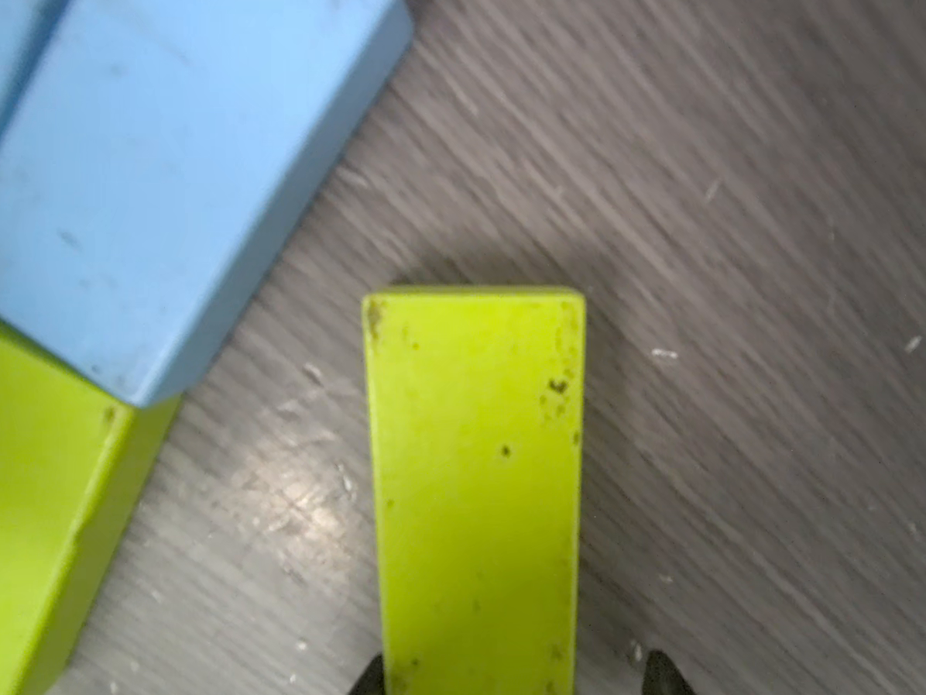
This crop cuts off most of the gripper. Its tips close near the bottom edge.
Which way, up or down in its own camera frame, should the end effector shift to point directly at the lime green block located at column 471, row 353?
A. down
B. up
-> B
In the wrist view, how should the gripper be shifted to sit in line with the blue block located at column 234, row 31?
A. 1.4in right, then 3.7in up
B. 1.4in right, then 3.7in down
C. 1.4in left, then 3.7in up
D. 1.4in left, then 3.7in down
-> C
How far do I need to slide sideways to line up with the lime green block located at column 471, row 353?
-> 0.3in left
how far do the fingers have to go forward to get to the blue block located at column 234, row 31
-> 0.3in
